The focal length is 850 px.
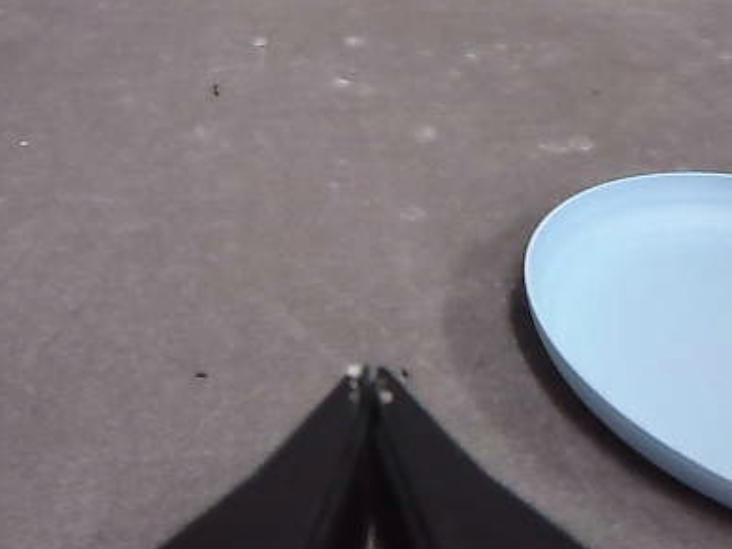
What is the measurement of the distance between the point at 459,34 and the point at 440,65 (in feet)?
0.201

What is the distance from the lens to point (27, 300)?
335 millimetres

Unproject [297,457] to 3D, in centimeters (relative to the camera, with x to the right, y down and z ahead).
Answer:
(-0.8, 2.1, 10.1)

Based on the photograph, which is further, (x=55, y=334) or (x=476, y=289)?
(x=476, y=289)

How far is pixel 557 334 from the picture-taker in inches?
12.84

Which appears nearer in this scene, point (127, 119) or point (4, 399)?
point (4, 399)

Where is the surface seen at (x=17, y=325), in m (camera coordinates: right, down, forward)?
(-0.130, 0.019, 0.324)

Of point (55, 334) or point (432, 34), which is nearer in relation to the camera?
point (55, 334)

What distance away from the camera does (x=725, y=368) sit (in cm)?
32.1

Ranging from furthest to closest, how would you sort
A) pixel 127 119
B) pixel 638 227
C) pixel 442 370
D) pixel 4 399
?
pixel 127 119, pixel 638 227, pixel 442 370, pixel 4 399

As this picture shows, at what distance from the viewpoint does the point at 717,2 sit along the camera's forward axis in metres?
0.690

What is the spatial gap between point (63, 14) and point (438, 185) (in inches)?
12.90

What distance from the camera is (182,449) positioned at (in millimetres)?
280

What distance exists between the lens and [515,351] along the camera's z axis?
327 millimetres

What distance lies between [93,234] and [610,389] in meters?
0.224

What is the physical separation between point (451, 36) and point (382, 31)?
5.0 cm

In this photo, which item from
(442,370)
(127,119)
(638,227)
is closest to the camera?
(442,370)

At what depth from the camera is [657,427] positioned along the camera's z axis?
0.294 meters

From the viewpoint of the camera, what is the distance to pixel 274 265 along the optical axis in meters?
0.364

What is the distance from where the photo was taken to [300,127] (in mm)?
471

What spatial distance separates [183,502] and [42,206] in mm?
187

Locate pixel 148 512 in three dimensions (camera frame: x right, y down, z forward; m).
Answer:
(-0.065, 0.070, 0.260)

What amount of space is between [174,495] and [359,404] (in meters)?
0.167
